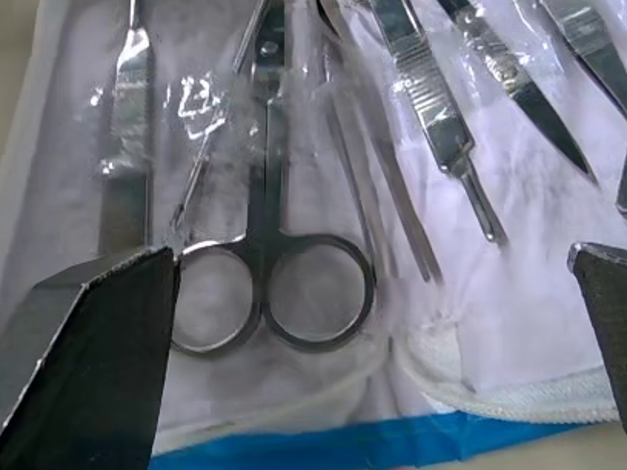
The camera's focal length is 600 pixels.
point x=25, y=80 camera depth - 17.0 centimetres
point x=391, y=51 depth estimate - 15.6 centimetres
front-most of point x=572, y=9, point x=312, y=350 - point x=312, y=350
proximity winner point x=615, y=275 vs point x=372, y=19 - point x=615, y=275
